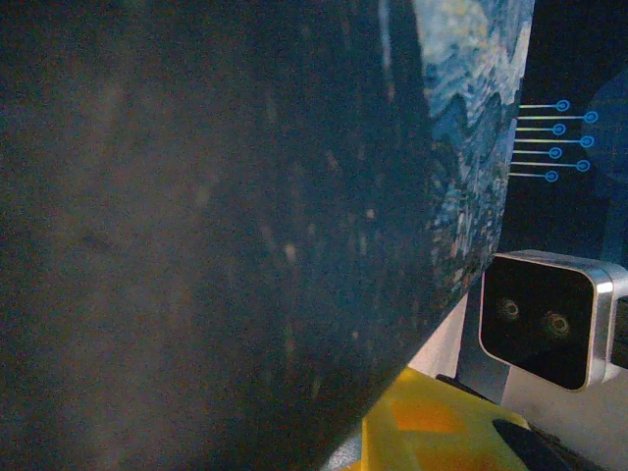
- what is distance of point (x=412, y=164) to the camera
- 0.069 m.
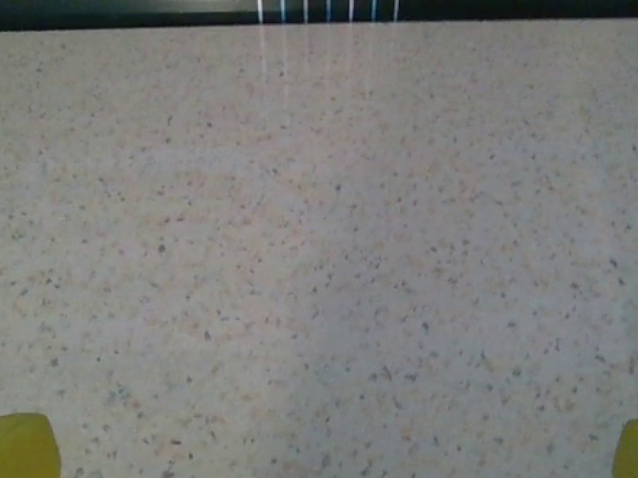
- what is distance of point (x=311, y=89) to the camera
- 0.376 m.
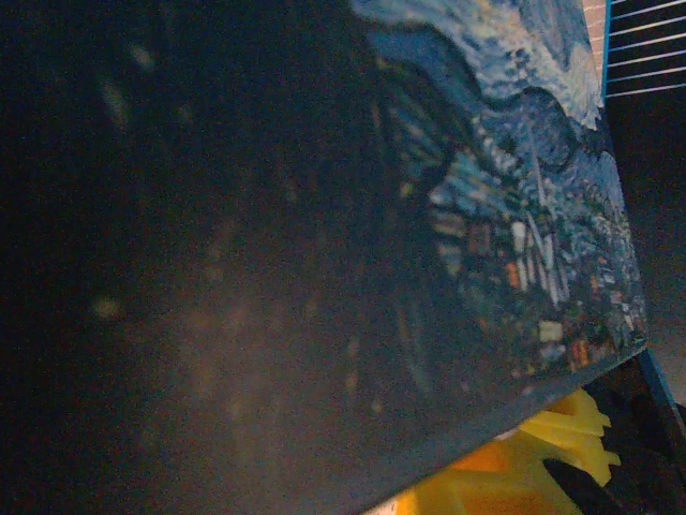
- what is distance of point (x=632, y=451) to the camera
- 0.114 m.
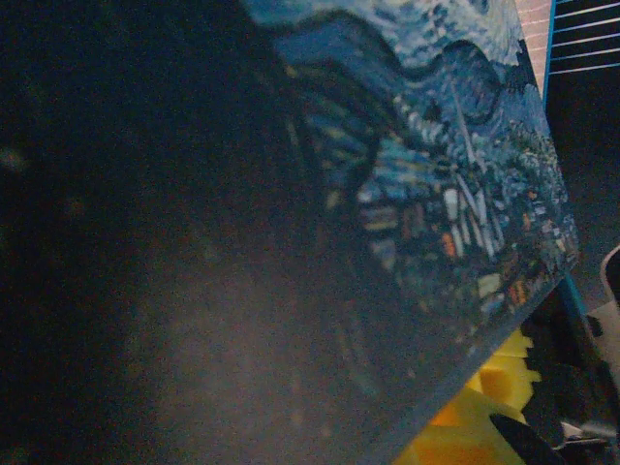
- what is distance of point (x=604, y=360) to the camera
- 0.131 m.
